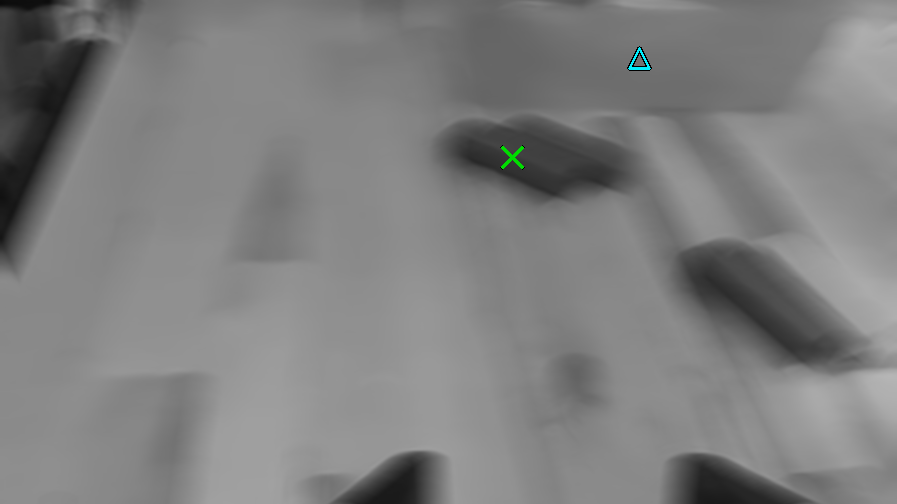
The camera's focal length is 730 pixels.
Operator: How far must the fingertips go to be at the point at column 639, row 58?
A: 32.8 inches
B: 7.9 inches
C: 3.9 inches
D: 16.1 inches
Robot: D
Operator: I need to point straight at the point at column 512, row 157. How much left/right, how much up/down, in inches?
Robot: 0.3 inches left / 0.8 inches up
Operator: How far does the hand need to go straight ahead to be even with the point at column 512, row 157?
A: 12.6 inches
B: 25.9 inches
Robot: A
